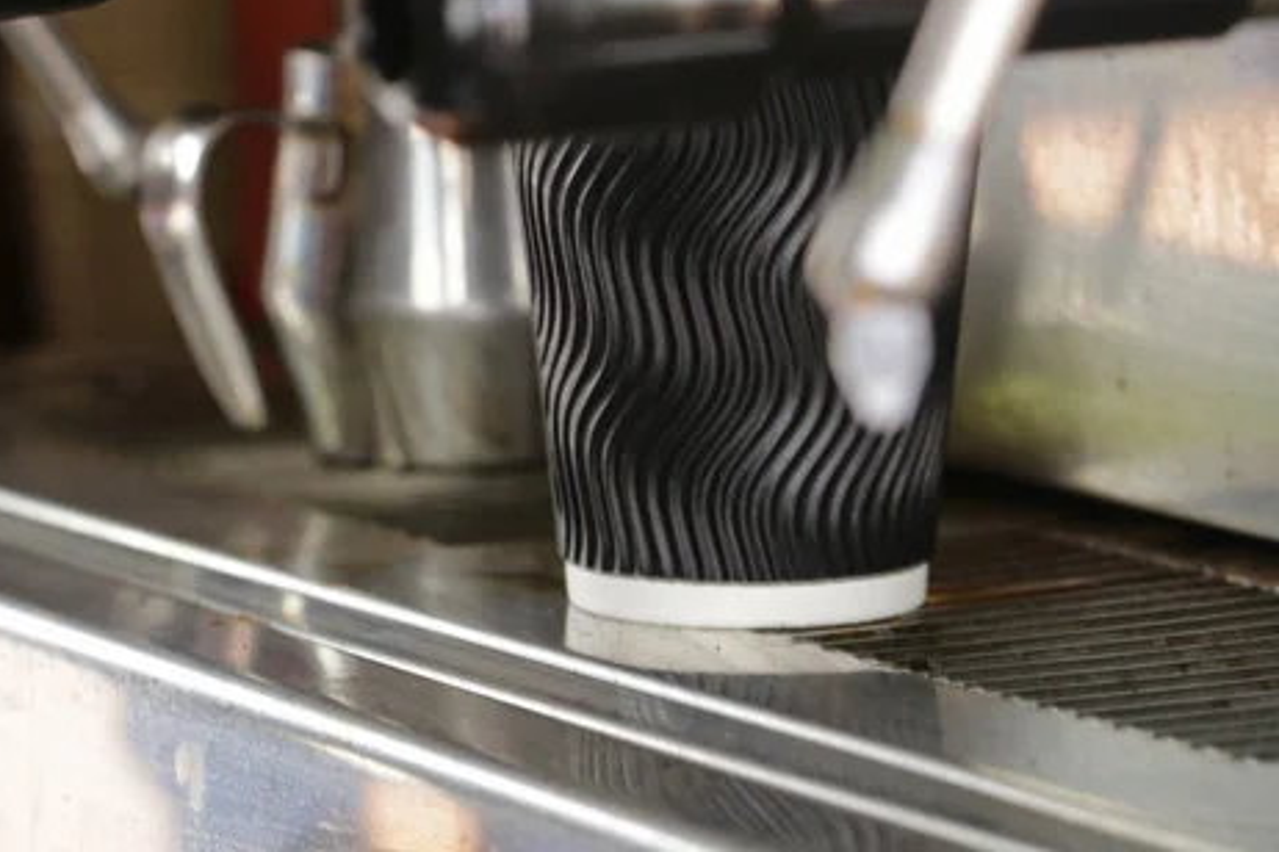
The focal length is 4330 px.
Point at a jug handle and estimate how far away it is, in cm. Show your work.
Location: (197, 255)
Edges: (175, 120), (233, 424)
Apparent size = sqrt((233 - 175)**2 + (424 - 120)**2) = 309 px
Real size ~ 6.5 cm
Depth = focal length * real size / apparent size = 4330 * 6.5 / 309 = 91.1 cm
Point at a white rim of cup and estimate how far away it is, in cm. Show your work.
Location: (748, 601)
Edges: (571, 598), (926, 598)
Apparent size = 926 - 571 = 355 px
Real size ~ 5.8 cm
Depth = focal length * real size / apparent size = 4330 * 5.8 / 355 = 70.7 cm
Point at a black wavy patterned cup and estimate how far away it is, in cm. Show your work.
Location: (718, 374)
Edges: (668, 131), (773, 623)
Apparent size = sqrt((773 - 668)**2 + (623 - 131)**2) = 503 px
Real size ~ 8.2 cm
Depth = focal length * real size / apparent size = 4330 * 8.2 / 503 = 70.6 cm
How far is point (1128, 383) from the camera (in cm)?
78.8
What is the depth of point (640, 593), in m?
0.72
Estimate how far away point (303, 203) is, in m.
0.89
